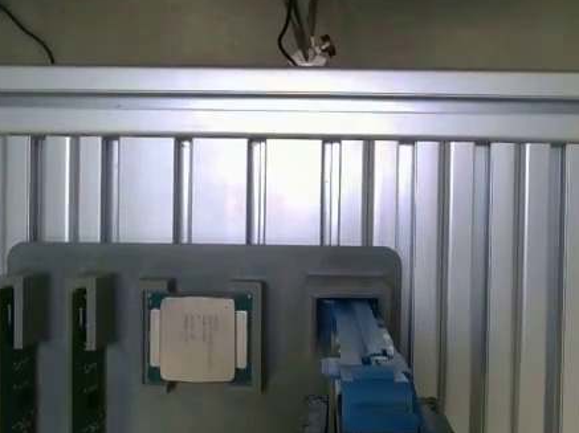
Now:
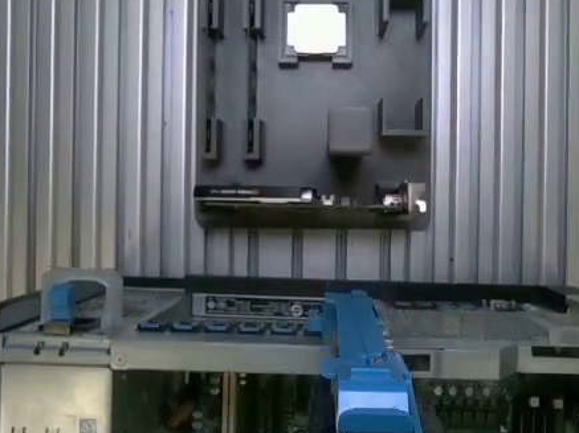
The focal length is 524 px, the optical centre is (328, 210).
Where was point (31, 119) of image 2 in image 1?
out of view
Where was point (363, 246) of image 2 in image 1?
out of view
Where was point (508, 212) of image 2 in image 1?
out of view
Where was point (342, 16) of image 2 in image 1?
[245, 317]
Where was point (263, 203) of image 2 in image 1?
out of view
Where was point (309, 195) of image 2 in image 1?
out of view
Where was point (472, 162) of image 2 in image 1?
out of view
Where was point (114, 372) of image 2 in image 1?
out of view
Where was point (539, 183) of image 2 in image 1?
out of view
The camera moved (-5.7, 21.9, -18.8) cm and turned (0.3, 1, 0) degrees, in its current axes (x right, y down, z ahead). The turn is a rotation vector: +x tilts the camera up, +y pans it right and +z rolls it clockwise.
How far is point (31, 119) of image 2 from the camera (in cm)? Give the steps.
In image 1: out of view, so can't triangulate
Estimated depth ≈ 46.5 cm
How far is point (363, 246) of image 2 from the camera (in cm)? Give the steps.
In image 1: out of view, so can't triangulate
Estimated depth ≈ 46.3 cm
